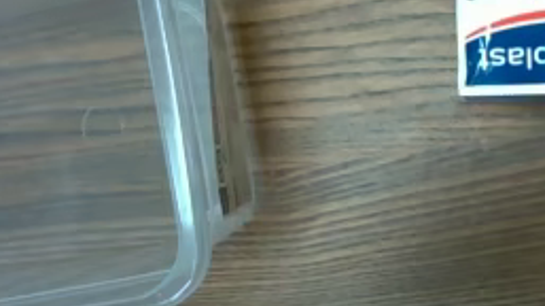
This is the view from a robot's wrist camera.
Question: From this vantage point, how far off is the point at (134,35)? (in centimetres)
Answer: Somewhere near 32.2 centimetres.

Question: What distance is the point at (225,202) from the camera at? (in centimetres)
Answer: The point at (225,202) sits about 25.6 centimetres away.

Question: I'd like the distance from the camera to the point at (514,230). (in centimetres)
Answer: That's 28.2 centimetres.

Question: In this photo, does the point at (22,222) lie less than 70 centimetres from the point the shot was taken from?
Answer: yes

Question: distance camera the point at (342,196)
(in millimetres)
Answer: Roughly 301 millimetres from the viewpoint.

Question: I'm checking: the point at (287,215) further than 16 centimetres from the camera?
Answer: yes

